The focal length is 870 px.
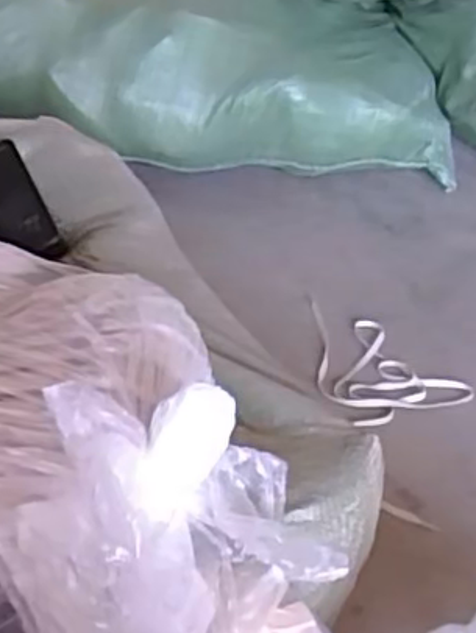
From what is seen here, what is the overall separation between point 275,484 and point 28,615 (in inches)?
6.36

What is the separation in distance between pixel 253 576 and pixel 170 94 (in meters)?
0.893

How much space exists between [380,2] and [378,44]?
0.103m

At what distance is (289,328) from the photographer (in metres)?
1.100

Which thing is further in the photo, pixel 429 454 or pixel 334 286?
pixel 334 286

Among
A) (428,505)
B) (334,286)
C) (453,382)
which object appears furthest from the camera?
(334,286)

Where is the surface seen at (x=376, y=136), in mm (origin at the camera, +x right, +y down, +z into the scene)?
(214, -278, 1312)

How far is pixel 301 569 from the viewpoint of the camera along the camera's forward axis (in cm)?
45.6

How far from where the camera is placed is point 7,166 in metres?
0.880

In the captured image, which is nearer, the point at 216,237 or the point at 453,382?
the point at 453,382

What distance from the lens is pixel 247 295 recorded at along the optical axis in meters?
1.148

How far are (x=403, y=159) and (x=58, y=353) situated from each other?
0.982 metres

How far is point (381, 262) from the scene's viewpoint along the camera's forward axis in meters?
1.220

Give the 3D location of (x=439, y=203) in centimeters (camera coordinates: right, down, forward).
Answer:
(32.2, -18.1, 136.7)

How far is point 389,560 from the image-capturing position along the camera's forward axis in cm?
83.7

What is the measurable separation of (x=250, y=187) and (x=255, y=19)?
0.877ft

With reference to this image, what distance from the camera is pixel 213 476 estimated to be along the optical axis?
0.499 meters

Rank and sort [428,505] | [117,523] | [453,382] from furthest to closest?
[453,382] > [428,505] > [117,523]

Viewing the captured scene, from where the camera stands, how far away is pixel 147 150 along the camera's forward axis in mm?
1304

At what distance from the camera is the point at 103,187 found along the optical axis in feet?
2.945

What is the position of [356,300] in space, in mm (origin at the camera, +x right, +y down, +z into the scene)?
(158, -23, 1150)

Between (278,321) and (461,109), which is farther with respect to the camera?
(461,109)

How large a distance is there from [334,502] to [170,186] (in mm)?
815
